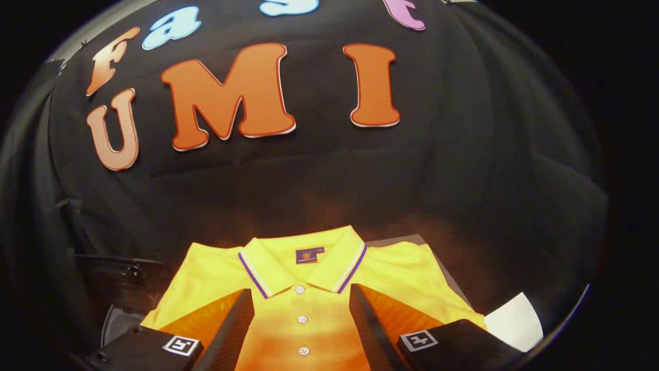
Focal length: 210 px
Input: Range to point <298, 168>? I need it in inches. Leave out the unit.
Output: 24.5
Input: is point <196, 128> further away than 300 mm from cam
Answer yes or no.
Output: Yes
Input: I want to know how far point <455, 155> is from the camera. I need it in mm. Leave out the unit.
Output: 713
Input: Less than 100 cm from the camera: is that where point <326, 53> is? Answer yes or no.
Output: Yes
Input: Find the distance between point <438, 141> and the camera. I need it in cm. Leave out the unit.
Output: 67.9
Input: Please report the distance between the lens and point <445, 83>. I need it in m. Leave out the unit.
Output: 0.596
